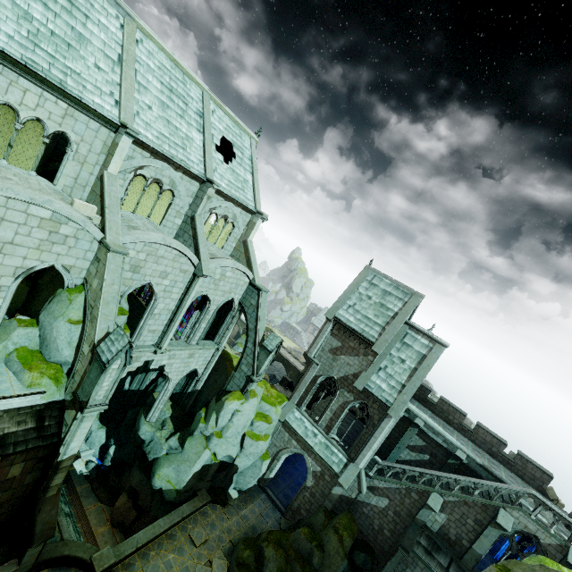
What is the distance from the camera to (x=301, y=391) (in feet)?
82.9

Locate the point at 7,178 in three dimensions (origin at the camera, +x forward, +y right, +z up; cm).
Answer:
(1118, -1088, 421)

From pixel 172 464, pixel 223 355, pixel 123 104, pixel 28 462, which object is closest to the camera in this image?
pixel 28 462

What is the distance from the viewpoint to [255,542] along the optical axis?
1941cm

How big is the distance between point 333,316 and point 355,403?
7146mm

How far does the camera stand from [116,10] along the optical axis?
15602 mm

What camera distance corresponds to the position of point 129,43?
623 inches

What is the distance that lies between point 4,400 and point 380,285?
79.3 ft

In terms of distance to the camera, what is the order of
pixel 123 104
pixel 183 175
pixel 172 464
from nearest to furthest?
pixel 123 104 → pixel 183 175 → pixel 172 464

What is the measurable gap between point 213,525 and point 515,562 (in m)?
17.9

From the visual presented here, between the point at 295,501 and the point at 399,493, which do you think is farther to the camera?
the point at 295,501

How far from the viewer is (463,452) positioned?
21391mm

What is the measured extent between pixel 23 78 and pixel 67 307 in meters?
9.49

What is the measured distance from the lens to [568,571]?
48.0 ft

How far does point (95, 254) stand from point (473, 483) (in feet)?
87.4

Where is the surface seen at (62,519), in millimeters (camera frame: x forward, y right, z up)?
(15555, -12176, -12711)

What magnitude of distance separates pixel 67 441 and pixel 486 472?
2620cm

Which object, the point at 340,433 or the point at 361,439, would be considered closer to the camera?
the point at 361,439

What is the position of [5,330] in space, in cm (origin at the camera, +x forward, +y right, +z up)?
(1266, -1240, -196)

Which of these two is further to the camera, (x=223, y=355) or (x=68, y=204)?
(x=223, y=355)

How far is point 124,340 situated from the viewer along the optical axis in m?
11.7

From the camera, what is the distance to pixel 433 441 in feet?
74.6

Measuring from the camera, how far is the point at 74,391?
1262 cm
